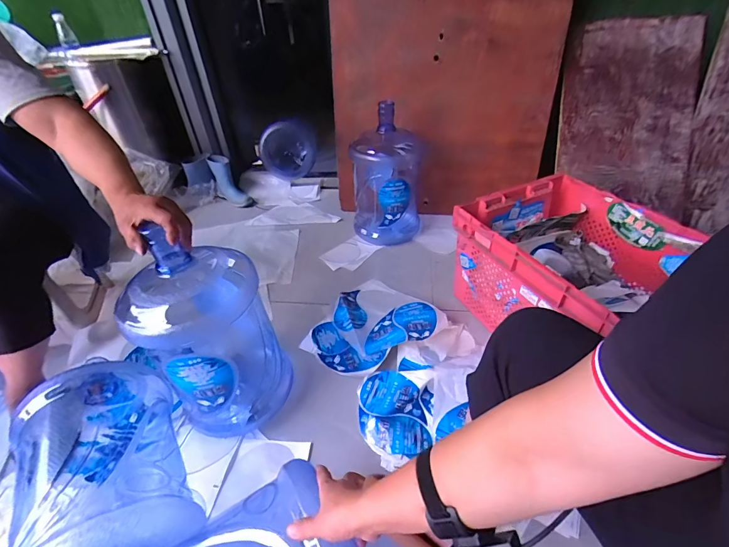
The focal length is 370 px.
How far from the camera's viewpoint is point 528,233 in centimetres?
111.2

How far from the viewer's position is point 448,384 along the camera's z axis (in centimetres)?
87.0

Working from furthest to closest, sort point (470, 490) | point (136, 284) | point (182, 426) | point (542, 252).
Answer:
point (542, 252)
point (182, 426)
point (136, 284)
point (470, 490)

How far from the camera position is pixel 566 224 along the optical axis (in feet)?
3.621

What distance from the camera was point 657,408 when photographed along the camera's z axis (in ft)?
0.744

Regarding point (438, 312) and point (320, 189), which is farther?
point (320, 189)

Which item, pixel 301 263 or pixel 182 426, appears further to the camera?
pixel 301 263

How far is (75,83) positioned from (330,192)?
1.019 metres

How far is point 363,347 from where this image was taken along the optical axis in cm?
103.8

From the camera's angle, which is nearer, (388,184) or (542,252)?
(542,252)

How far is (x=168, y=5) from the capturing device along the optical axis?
1244 millimetres

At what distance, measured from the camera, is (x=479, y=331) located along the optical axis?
1075 mm

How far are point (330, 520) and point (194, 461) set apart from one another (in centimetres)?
48.8

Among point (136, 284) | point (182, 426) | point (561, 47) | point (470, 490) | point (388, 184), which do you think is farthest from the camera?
point (561, 47)

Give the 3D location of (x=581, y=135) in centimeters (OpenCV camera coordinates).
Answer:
(82.0, -52.2, 138.6)

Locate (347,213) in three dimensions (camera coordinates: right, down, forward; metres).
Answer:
(-0.073, -0.264, 1.621)

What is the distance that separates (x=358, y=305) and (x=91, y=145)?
768 millimetres

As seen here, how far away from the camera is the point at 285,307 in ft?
3.796

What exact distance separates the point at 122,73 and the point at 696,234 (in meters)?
1.804

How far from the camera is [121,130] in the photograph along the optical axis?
4.639 feet

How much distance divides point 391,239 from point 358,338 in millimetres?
514

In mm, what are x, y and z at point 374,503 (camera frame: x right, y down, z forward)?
(11, 255, 408)

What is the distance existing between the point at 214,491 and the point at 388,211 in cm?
96.1
